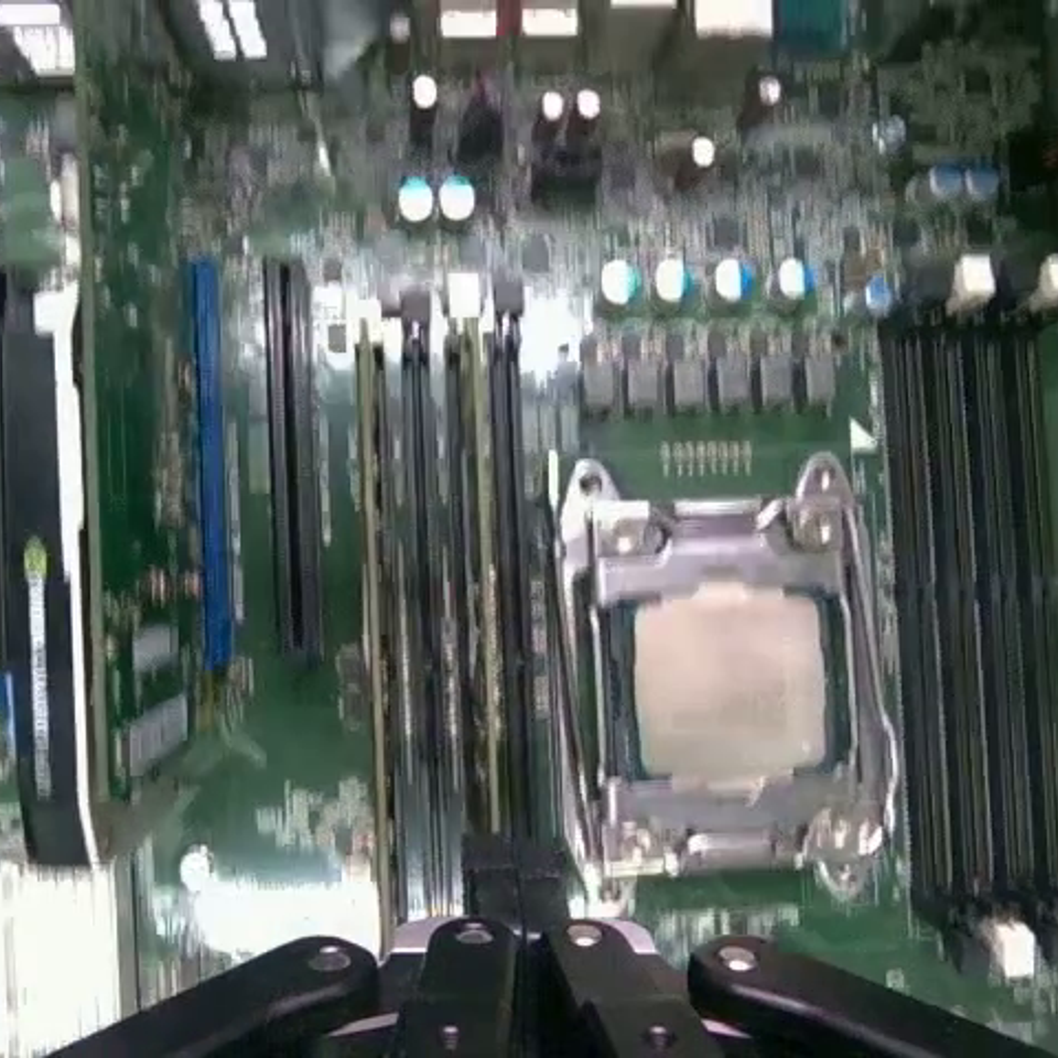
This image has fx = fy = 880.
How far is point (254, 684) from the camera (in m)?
0.198
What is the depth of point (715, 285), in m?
0.200
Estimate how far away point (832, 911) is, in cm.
20.2
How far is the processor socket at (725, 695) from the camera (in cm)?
20.3
